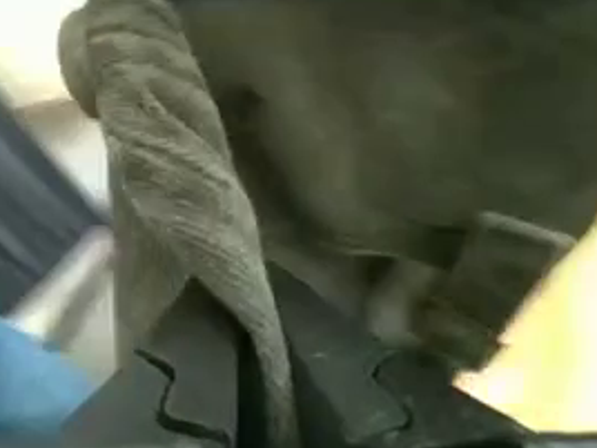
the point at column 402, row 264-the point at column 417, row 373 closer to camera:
The point at column 417, row 373.
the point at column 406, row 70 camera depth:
14.8 cm.
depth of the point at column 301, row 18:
14.1 cm.
